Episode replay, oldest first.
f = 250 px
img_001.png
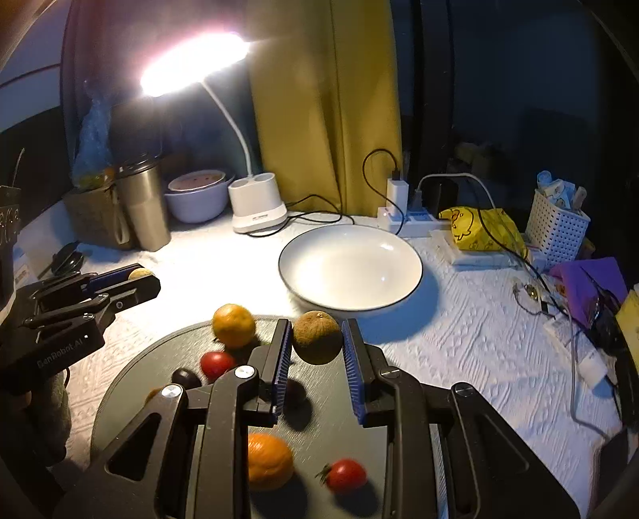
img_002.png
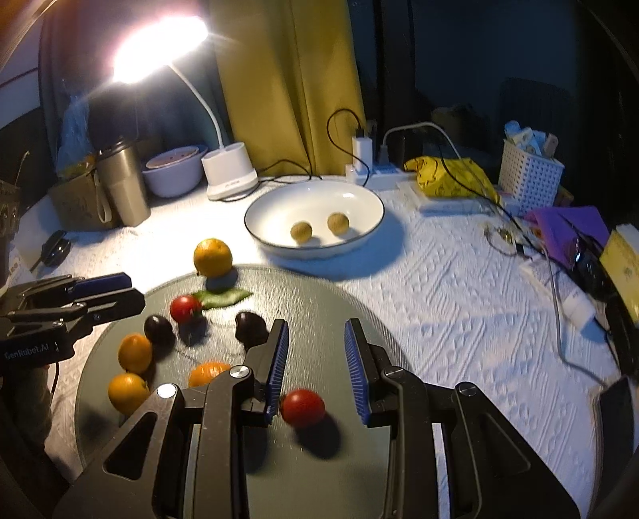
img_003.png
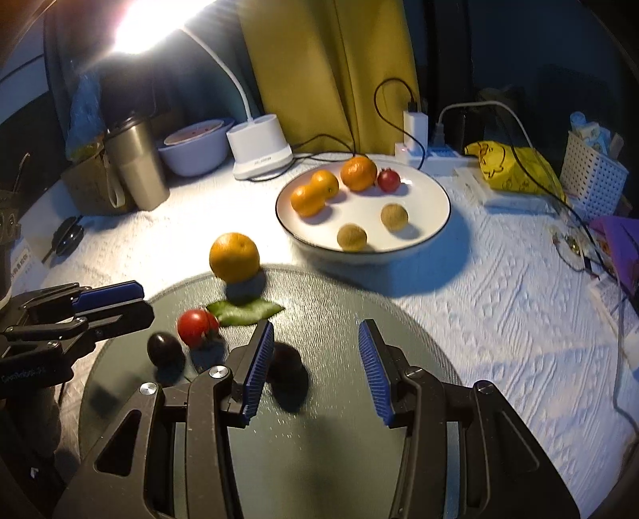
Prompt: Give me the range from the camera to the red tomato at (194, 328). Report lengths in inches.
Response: About 6.0 inches.

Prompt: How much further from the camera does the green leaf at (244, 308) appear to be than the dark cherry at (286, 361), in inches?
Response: About 2.1 inches.

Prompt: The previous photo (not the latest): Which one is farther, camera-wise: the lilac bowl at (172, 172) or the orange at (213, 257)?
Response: The lilac bowl.

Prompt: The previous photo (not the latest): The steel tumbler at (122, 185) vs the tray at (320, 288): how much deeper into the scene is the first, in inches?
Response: About 3.0 inches.

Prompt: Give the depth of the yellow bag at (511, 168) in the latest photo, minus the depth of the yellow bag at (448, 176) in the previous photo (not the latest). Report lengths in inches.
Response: -3.9 inches.

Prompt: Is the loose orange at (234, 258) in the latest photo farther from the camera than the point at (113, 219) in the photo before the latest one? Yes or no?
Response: No.

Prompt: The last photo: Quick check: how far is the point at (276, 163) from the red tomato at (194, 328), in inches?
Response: About 11.3 inches.

